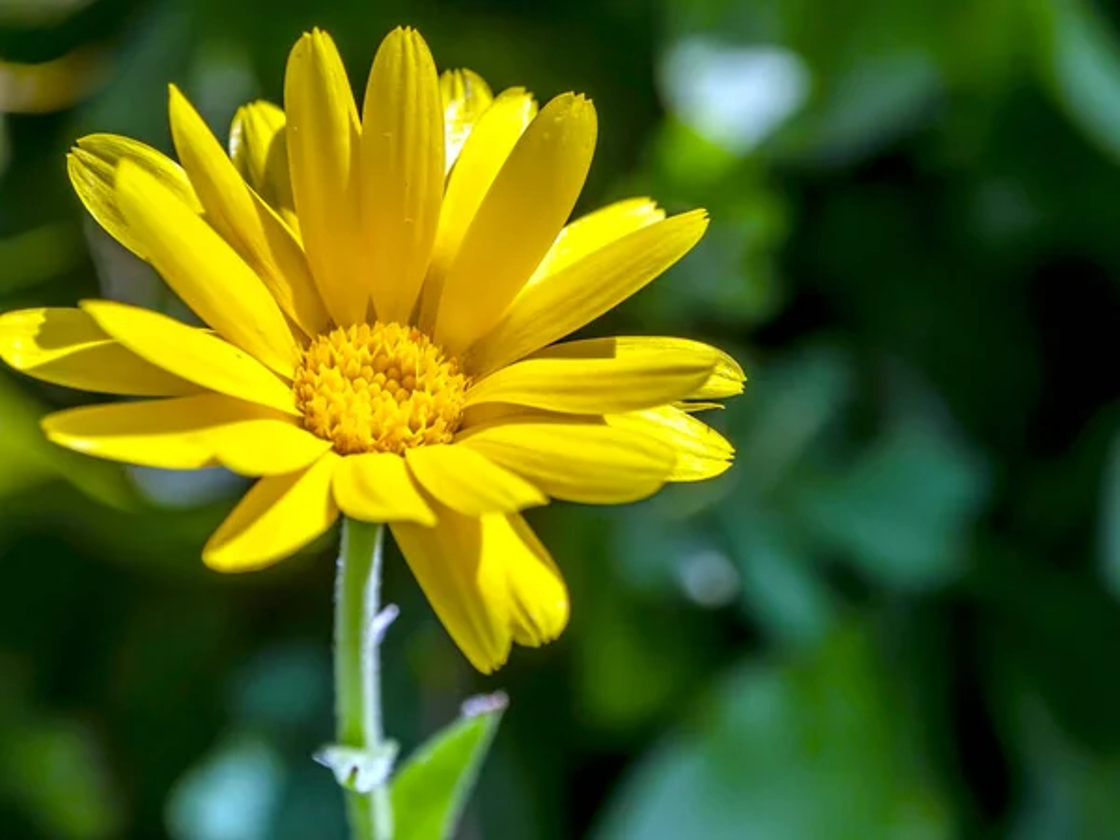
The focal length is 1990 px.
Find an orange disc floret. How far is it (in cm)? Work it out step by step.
Position in the image: (379, 389)
Opposite edges: (294, 379), (462, 398)
Size in the image = sqrt((462 - 294)^2 + (398 - 379)^2) = 169 px
Actual size: about 1.3 cm
Depth = focal length * actual size / size in the image = 1990 * 1.3 / 169 = 15.3 cm
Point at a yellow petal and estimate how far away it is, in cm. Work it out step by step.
Position in the image: (325, 172)
Opposite edges: (310, 34), (344, 325)
Size in the image = sqrt((344 - 310)^2 + (325 - 34)^2) = 293 px
Actual size: about 2.2 cm
Depth = focal length * actual size / size in the image = 1990 * 2.2 / 293 = 14.9 cm
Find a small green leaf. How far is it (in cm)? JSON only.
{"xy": [359, 764], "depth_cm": 14.6}
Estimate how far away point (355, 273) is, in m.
0.15
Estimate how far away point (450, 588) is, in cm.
13.3
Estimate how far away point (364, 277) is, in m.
0.15
